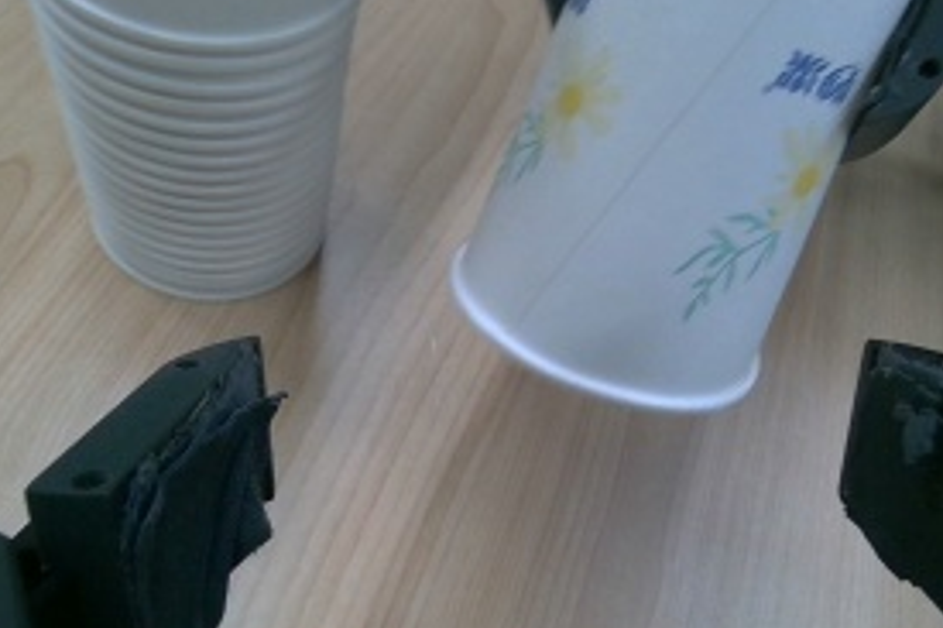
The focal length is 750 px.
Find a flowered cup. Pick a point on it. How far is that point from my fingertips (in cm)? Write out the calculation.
Where the fingertips would meet: at (546, 420), depth ≈ 11.4 cm
Flowered cup: at (622, 269), depth ≈ 13.3 cm
Forward = object depth - fingertip depth = 13.3 - 11.4 = 1.9 cm
Right of the fingertips ≈ 1.5 cm
Down from the fingertips ≈ -2.6 cm
Total distance = √(forward² + right² + down²) = √(1.9² + 1.5² + (-2.6)²) = 3.6 cm
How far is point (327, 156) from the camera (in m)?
0.209
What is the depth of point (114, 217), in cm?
20.1
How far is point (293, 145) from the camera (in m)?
0.187
